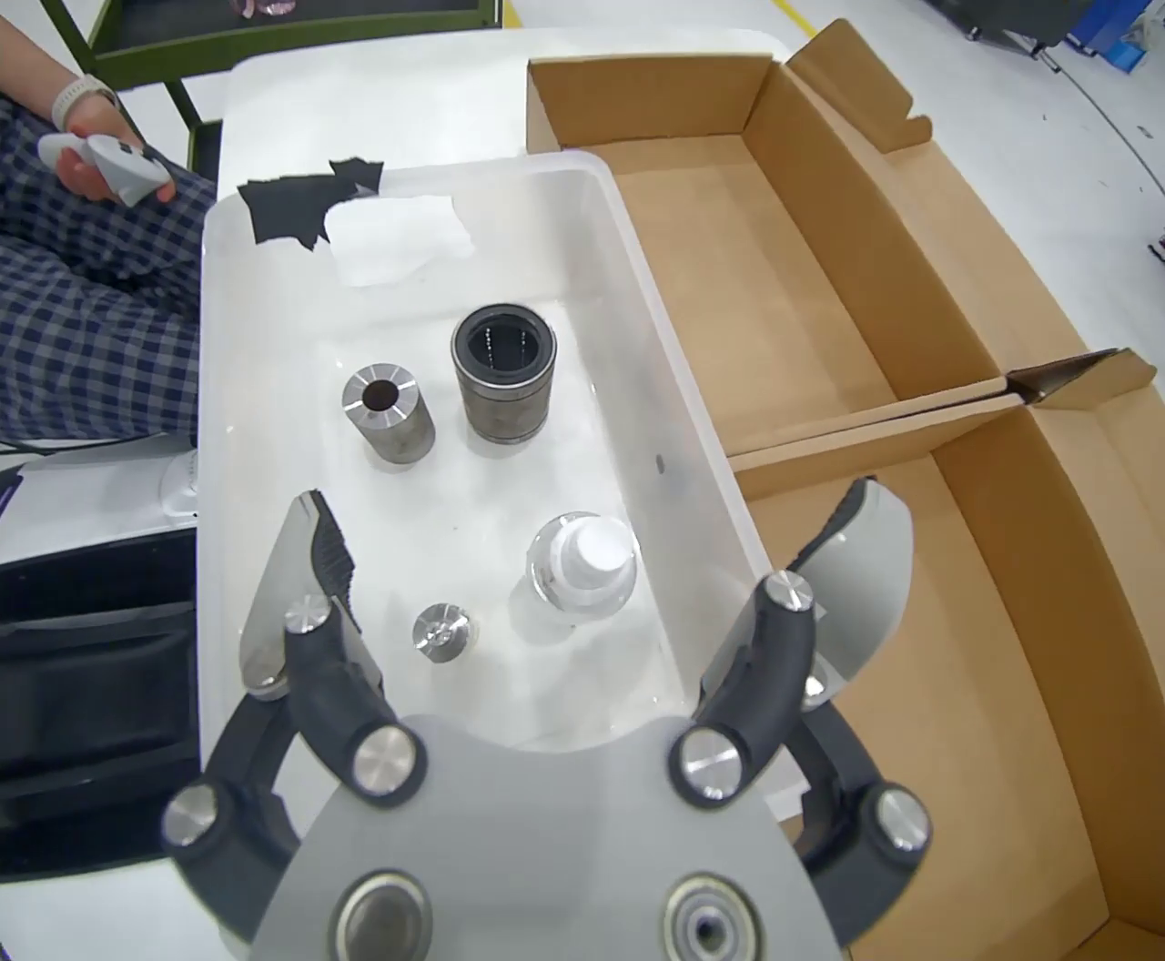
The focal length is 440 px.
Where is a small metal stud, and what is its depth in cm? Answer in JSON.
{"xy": [441, 633], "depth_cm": 18.9}
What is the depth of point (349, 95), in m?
0.38
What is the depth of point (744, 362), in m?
0.30
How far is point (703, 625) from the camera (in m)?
0.21
